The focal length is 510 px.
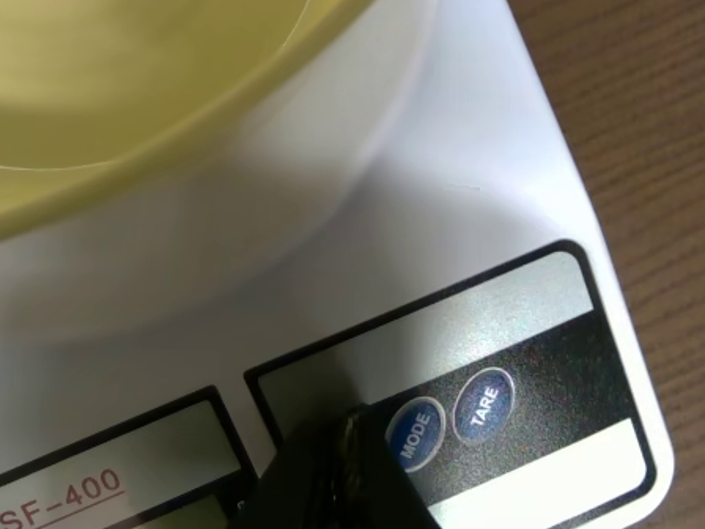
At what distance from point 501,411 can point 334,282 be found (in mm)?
41

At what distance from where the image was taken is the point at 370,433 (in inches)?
3.37

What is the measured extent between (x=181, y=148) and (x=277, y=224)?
21 millimetres

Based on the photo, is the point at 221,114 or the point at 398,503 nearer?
the point at 398,503

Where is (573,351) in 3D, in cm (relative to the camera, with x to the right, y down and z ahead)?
(4.3, 1.7, 9.9)

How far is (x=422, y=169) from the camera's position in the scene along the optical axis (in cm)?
9.4

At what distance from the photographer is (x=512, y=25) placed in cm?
9.9

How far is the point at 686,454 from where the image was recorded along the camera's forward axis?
4.75 inches

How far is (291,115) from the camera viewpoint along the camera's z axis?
0.089 meters

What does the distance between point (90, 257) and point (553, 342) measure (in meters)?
0.086

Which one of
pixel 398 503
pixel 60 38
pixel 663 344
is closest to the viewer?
pixel 398 503

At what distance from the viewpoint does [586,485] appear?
10.2 centimetres

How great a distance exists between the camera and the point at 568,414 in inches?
3.95

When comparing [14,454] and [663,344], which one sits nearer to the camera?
[14,454]

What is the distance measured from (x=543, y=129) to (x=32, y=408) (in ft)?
0.351

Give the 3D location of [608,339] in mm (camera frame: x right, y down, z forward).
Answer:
(50, 15, 100)

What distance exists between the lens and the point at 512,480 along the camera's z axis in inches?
3.94

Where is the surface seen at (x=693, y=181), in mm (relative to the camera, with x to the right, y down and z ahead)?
(81, -20, 123)

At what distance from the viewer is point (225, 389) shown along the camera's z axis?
0.093 metres

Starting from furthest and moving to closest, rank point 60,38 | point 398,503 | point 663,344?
point 663,344, point 60,38, point 398,503

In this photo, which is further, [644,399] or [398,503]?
[644,399]

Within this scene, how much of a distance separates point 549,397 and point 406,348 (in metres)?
0.030

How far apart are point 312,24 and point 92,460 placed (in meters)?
0.087
